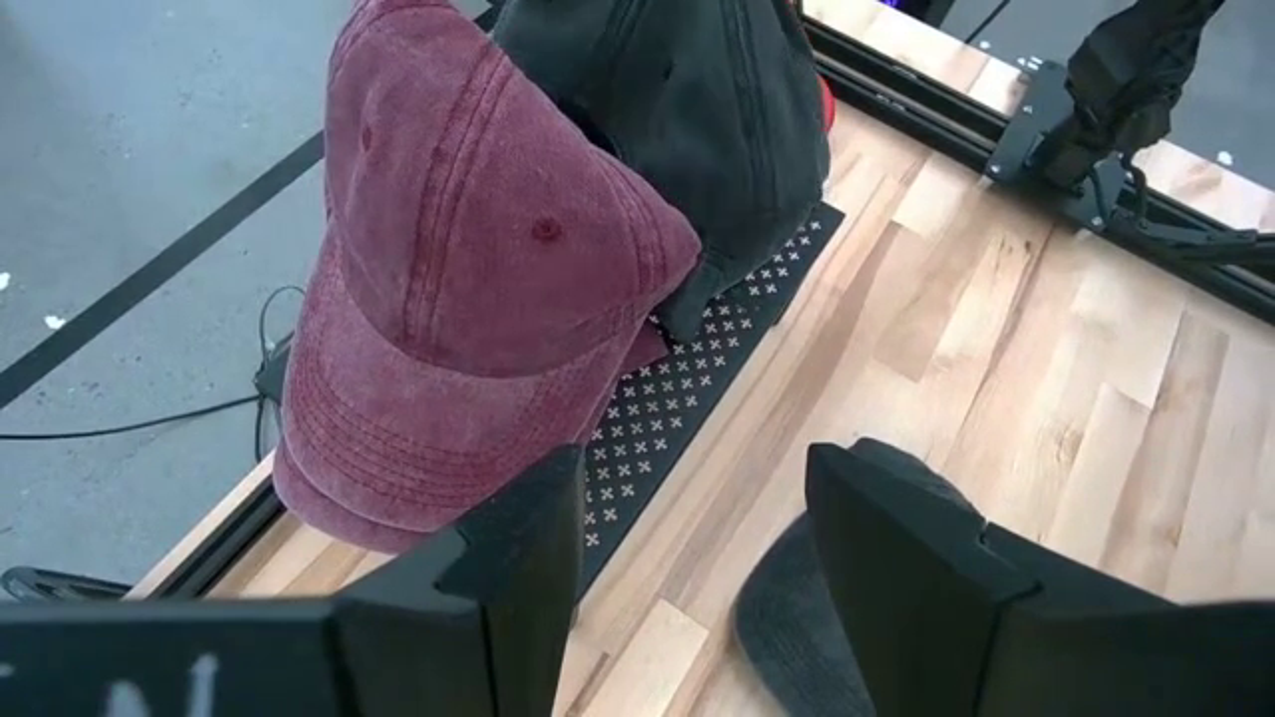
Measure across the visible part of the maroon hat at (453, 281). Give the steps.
Actual span ≈ 13.5 cm
Edge pixels: (319, 262), (651, 309)
Apparent span = √((651 - 319)² + (309 - 262)²) = 335 px
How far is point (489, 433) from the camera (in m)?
0.264
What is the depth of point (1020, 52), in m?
2.193
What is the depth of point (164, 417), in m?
1.312
